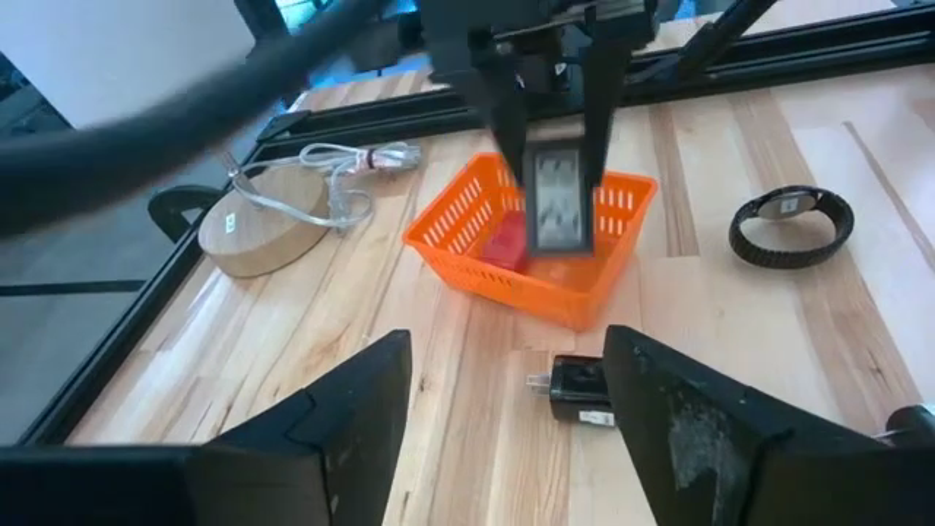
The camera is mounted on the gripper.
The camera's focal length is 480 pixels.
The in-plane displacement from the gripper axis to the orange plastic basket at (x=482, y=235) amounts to 0.1cm to the left and 5.9cm down.
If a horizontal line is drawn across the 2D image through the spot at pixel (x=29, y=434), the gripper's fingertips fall above it.
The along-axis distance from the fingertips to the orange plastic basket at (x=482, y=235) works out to 30.0cm.
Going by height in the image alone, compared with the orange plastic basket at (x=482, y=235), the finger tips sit lower.
